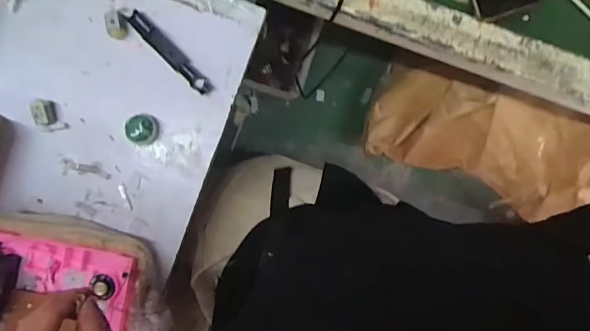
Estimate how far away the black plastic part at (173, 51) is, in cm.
49.7
